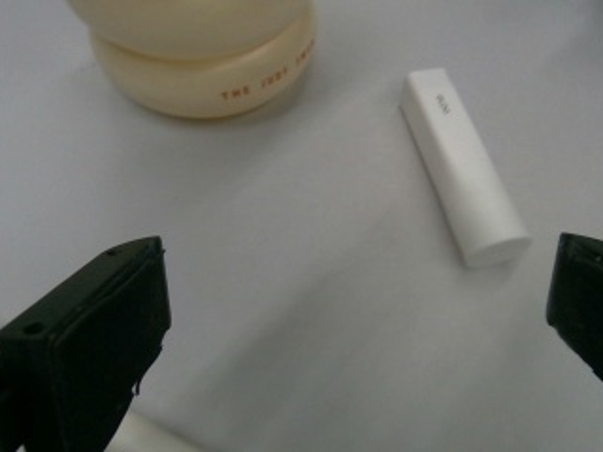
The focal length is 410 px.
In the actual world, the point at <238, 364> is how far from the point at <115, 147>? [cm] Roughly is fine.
11

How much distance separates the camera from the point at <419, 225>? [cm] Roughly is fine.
16

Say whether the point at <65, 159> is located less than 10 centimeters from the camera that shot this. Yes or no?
No.

